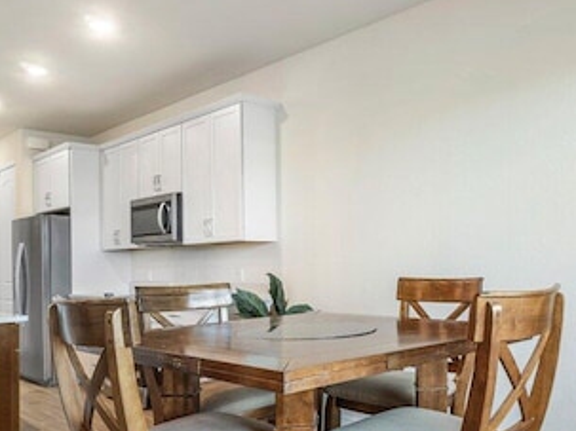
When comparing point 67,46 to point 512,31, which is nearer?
point 512,31

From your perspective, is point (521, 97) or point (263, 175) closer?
point (521, 97)

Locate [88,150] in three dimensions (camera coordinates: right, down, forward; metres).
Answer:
(-1.87, -0.58, 5.96)

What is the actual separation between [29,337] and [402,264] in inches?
159

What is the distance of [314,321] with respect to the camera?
236 centimetres

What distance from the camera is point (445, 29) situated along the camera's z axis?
329 cm

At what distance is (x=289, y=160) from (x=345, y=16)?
106cm

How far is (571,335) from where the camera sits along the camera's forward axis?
2.56m

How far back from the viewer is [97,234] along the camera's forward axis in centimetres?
600

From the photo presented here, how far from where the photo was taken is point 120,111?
587cm

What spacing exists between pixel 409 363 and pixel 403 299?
3.77 feet

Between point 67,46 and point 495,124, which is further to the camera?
point 67,46

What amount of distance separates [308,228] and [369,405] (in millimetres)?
2046

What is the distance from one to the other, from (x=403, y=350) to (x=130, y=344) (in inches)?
26.9

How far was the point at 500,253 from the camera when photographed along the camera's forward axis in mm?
2883

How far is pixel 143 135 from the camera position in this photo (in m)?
5.33

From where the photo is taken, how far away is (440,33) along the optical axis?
331 cm

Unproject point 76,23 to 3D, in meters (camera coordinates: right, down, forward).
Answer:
(-1.24, -1.13, 3.87)

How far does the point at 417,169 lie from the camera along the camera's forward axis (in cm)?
335

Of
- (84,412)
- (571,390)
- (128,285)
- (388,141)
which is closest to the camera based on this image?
(84,412)

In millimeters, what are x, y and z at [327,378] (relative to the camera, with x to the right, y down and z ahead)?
(97, 388, 1324)

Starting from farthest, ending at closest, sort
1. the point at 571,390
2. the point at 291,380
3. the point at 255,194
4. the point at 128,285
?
the point at 128,285, the point at 255,194, the point at 571,390, the point at 291,380

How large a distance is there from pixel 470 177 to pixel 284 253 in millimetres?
1635
